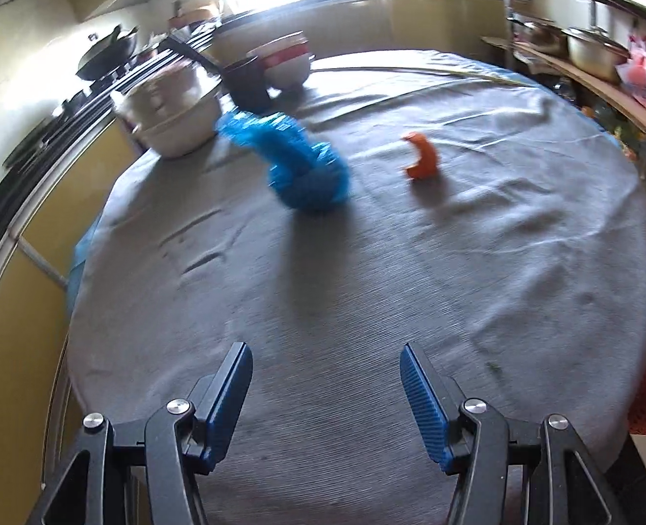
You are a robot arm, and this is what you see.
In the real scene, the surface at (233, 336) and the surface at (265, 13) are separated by 1560 millimeters, point to point.
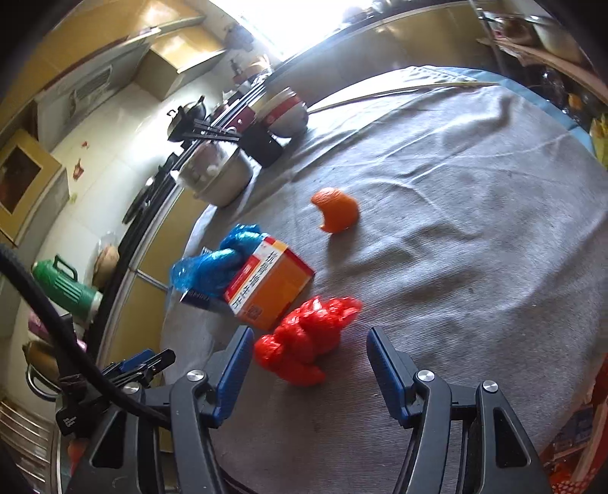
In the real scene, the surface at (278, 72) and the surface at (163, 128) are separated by 845 millimeters, point to point.
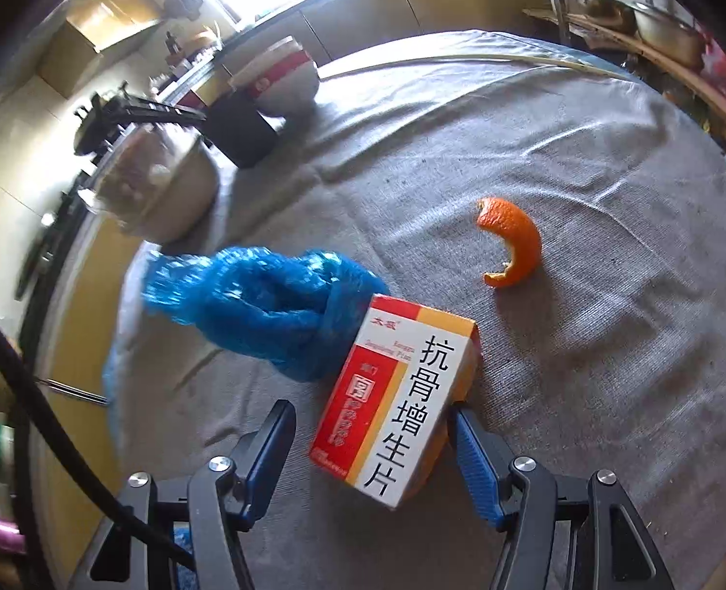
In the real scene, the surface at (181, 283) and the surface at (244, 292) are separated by 28 millimeters, point to point.
